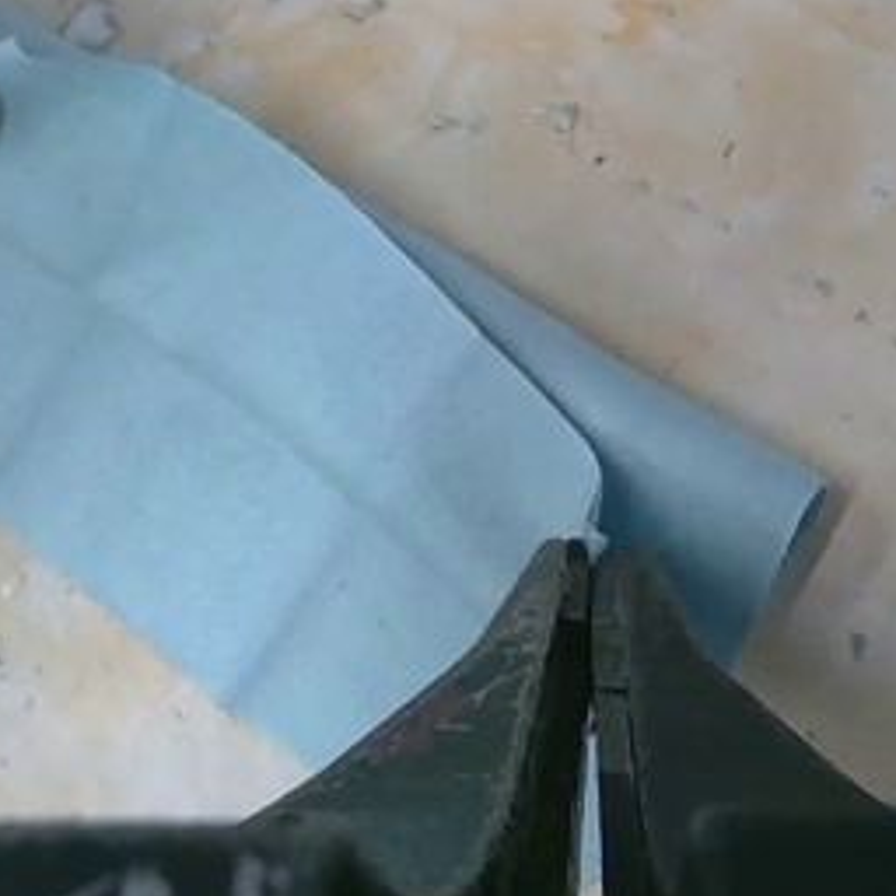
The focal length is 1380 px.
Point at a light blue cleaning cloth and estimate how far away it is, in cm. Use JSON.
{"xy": [260, 425], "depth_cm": 17.9}
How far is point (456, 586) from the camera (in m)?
0.167
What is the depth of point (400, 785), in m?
0.084
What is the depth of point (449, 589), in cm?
16.8
